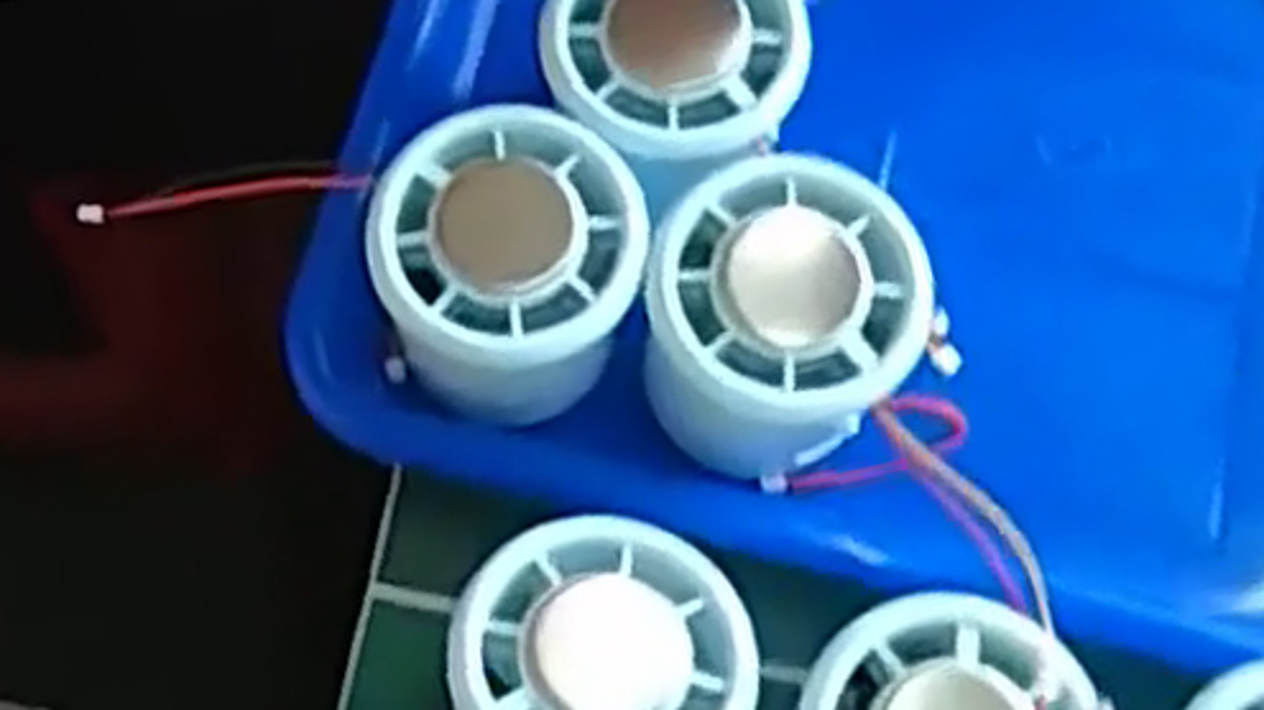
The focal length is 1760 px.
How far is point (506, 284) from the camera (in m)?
0.353
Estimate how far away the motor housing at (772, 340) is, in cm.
37.6
